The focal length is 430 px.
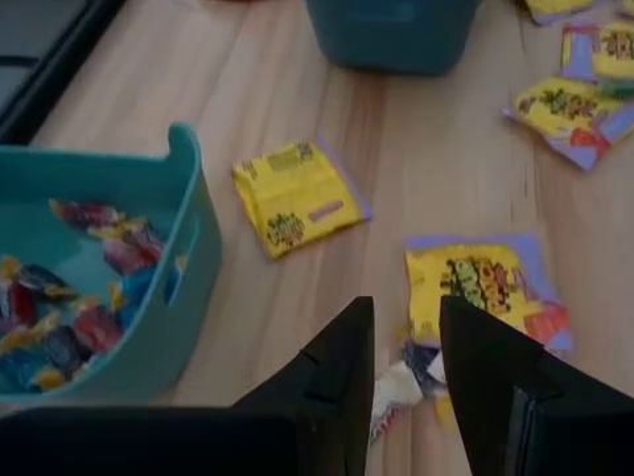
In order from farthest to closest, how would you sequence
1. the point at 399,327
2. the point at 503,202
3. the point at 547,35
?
1. the point at 547,35
2. the point at 503,202
3. the point at 399,327

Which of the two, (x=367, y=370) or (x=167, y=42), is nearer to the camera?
(x=367, y=370)

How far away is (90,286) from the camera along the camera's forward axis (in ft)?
0.900

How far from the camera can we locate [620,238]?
0.808 ft

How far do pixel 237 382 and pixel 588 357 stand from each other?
190mm

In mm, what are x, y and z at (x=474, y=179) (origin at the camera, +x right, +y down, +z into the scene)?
(109, -40, 284)

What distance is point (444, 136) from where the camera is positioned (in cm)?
30.8

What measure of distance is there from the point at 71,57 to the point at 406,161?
313 mm

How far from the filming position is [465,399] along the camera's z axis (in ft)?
0.271

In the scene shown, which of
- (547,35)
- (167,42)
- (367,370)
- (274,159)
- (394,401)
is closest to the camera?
(367,370)

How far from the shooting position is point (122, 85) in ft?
1.261

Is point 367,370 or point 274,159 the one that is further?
point 274,159

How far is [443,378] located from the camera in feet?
0.677

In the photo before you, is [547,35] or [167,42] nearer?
[547,35]

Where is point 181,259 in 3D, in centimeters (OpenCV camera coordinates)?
(-6.4, 1.0, 21.2)

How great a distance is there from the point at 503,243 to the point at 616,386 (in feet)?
0.316

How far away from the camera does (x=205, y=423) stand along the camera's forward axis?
0.036m

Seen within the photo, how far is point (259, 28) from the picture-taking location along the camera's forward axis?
405mm

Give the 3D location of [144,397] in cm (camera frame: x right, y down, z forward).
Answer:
(-8.7, 8.1, 22.6)

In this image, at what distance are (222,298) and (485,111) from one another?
23.3 centimetres

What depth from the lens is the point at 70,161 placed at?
276 millimetres

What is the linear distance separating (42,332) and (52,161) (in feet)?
0.338
